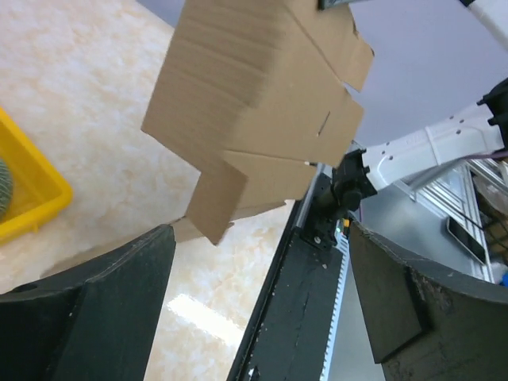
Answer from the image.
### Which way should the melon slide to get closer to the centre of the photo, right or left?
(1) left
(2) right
2

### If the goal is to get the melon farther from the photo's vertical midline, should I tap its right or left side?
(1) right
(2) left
1

